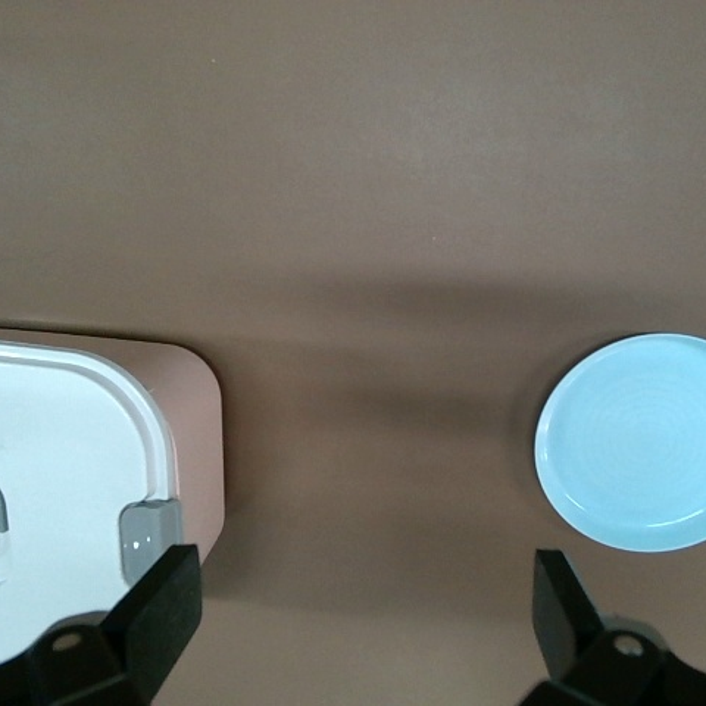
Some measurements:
Which side of the fingers is the light blue dish at pixel <659, 430> on, and how far over (millimeters)?
=> For the light blue dish at pixel <659, 430>: 215 millimeters right.
If the hand keeps moving straight where it points, how far until the fingertips are level with the light blue dish at pixel <659, 430> (millimeters)?
=> The light blue dish at pixel <659, 430> is 289 millimeters ahead.
